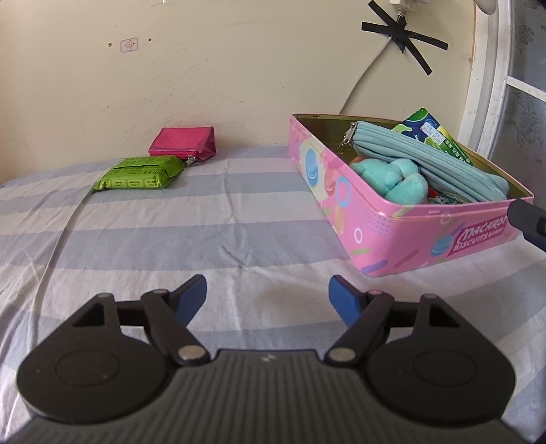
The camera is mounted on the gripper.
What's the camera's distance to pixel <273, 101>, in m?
around 0.433 m
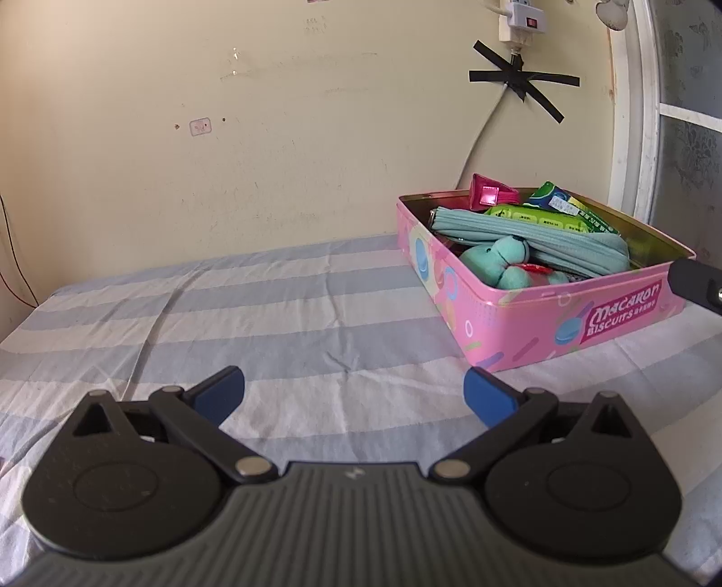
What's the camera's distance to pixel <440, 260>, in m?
around 0.298 m
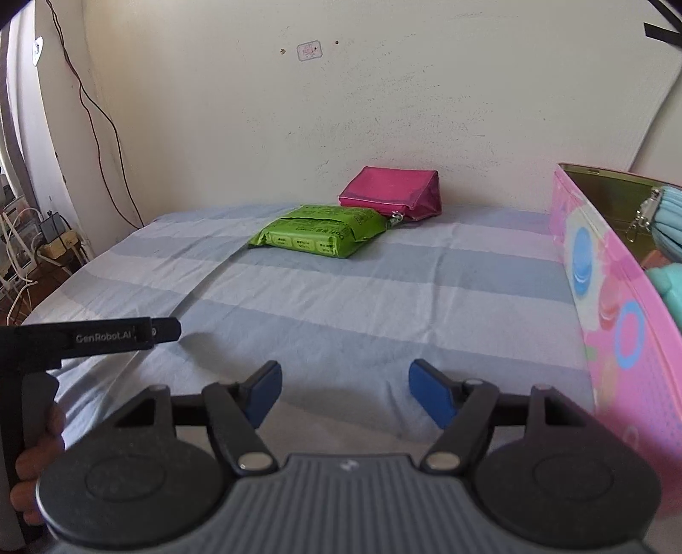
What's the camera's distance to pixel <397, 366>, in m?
around 0.173 m
